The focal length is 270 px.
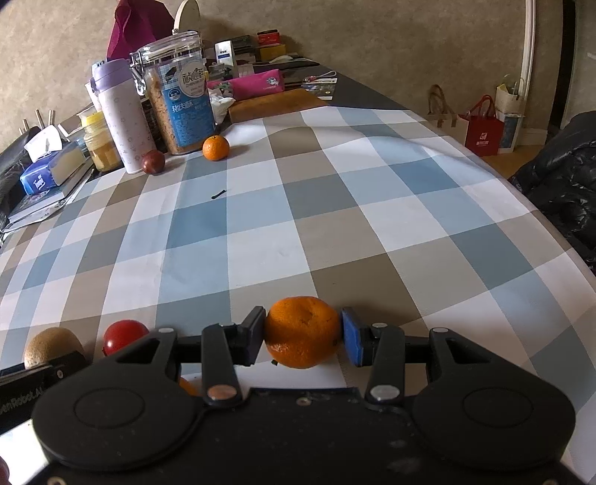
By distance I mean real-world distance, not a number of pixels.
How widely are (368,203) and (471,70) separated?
1.944 m

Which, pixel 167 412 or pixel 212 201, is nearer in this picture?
pixel 167 412

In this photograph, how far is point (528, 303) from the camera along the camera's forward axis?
0.163m

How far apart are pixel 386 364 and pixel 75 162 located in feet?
2.086

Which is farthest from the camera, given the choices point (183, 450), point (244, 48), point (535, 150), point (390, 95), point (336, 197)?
point (535, 150)

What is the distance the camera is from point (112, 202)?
1.069 ft

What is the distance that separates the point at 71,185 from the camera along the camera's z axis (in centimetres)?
38.5

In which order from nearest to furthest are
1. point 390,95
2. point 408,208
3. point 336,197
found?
point 408,208
point 336,197
point 390,95

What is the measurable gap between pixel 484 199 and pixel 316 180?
0.617 ft

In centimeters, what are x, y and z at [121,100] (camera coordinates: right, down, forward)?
(-26.7, -21.0, 29.8)

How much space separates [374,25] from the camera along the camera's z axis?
115.3 cm

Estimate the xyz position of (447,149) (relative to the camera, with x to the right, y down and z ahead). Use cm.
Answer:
(19.8, -13.2, 33.5)

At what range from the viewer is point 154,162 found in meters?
0.343

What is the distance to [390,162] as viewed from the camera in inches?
12.43

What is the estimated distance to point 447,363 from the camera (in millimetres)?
64

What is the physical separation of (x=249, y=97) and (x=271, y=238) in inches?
17.52

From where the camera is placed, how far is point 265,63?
3.299ft

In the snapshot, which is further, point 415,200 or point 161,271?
point 415,200

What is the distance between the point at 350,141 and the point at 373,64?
1.361 meters

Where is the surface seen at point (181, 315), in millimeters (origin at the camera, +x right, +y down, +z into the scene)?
(-92, 53, 190)

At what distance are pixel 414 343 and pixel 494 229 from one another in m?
0.203

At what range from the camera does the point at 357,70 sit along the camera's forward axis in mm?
1333

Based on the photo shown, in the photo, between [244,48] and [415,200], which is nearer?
[415,200]
